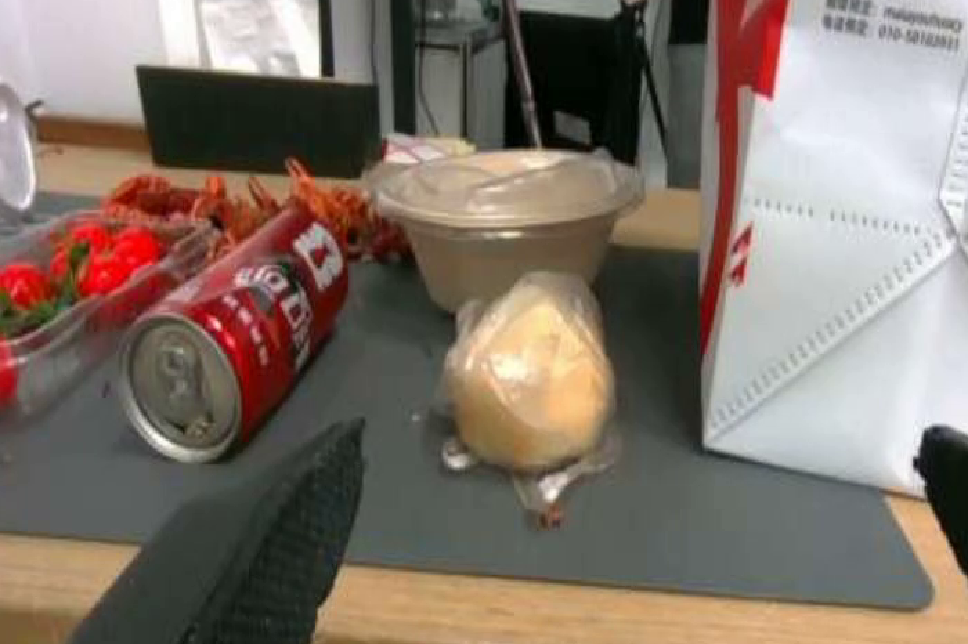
The object referred to as the red soda can near (219, 351) is roughly 13.9 cm long.
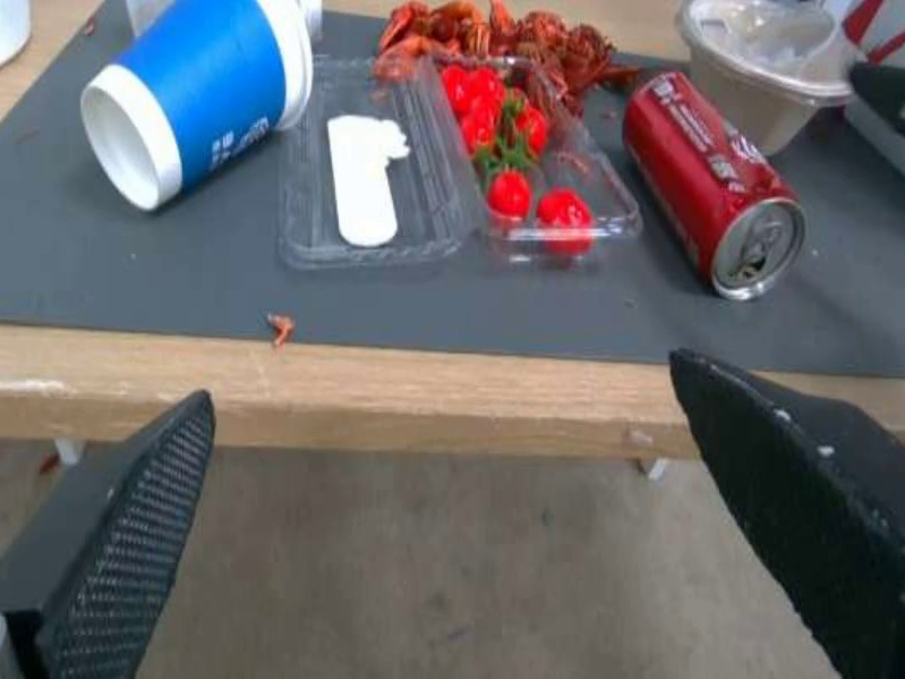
The object referred to as the blue paper cup near (218, 73) is roughly 13.3 cm long.
